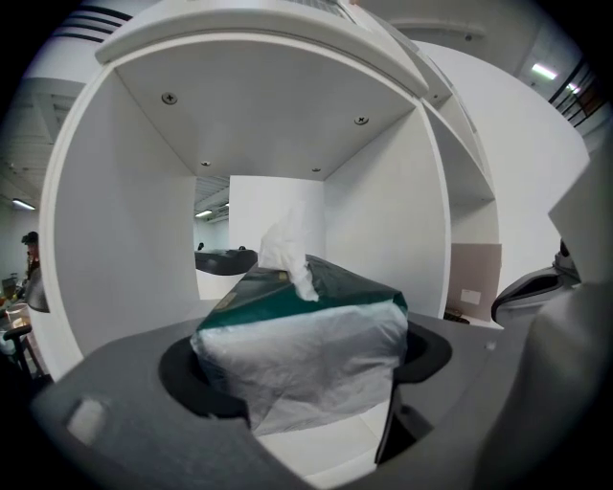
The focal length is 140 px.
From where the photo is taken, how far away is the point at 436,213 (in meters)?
0.097

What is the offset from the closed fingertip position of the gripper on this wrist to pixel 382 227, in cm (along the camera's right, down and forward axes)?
(7.9, -7.1, 4.7)

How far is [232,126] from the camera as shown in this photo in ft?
0.390

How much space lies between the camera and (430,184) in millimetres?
97

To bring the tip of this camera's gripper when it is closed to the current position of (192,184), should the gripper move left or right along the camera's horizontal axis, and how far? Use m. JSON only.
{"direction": "left", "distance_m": 0.211}

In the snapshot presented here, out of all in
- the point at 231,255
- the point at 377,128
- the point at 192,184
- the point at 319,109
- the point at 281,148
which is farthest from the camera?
the point at 231,255

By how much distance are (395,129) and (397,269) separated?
0.497 ft

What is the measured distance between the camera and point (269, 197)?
1.020 metres

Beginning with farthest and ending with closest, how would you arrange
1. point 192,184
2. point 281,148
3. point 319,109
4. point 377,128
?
point 192,184, point 281,148, point 377,128, point 319,109

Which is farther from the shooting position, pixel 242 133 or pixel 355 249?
pixel 355 249

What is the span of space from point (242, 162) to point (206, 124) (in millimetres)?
90

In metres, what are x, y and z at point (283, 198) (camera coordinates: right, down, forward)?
(-0.172, -0.304, 0.960)

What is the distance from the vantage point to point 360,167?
183 mm

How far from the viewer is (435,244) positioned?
0.099 metres

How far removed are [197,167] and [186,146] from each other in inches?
2.45

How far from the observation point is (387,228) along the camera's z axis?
0.150 metres

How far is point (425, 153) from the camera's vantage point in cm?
9.5

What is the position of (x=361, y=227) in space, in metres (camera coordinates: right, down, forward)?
(0.075, -0.022, 0.194)

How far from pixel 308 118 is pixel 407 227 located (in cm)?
14.8

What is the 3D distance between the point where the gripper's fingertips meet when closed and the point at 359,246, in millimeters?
122

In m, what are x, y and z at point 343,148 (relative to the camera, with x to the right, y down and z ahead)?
(0.049, -0.130, 0.176)

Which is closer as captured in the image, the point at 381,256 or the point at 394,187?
the point at 394,187

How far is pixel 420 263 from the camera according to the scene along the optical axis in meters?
0.114

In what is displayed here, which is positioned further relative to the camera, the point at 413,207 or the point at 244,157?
the point at 244,157

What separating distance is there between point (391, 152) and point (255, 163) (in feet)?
0.629

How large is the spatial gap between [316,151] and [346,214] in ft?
0.353
